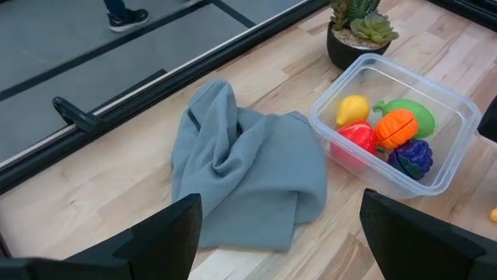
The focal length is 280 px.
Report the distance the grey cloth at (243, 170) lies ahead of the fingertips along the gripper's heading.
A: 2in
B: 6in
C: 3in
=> B
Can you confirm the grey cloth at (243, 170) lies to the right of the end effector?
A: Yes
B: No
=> B
